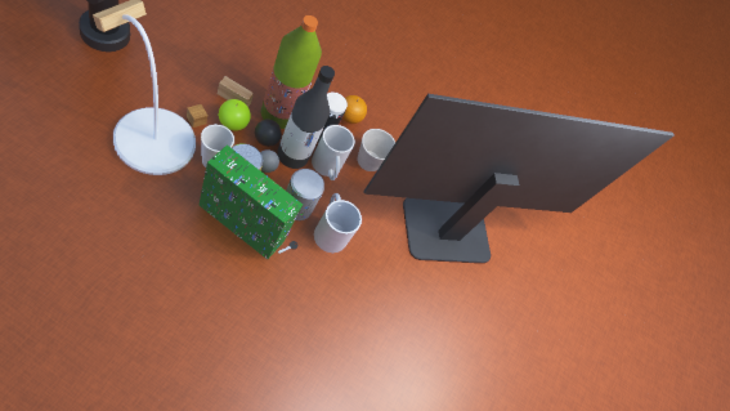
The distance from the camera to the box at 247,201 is 1.16 m.
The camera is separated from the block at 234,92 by 1.41 m.
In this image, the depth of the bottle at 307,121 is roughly 1.26 m.
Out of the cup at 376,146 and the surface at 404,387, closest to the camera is the surface at 404,387.
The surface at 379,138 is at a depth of 1.47 m.
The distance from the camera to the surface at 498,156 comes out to 1.18 m.
